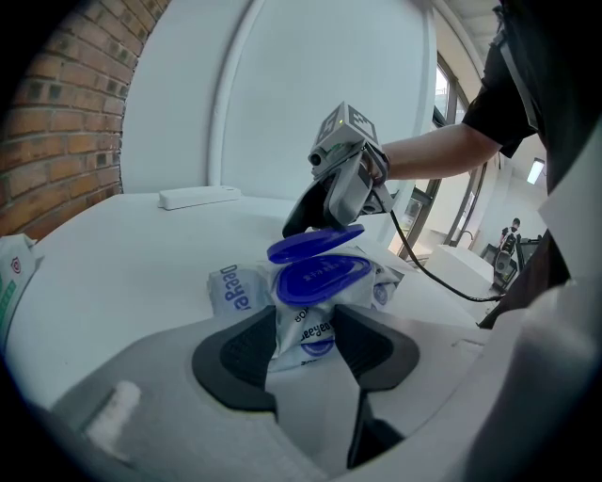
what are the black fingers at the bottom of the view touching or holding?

they're around the white wipes pack with blue lettering.

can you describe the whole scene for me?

a white pack with a blue lid sits on a white table, between the black fingers of a gripper. a person in a dark short-sleeved top reaches in from the right with a second handheld device that has a cable and square markers on it. there's a brick wall on the left, a white panel behind the table, and a bright room with windows on the right.

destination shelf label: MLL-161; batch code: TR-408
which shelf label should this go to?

MLL-161

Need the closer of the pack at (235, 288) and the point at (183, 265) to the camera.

pack at (235, 288)

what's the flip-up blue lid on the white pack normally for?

opening and resealing the pack

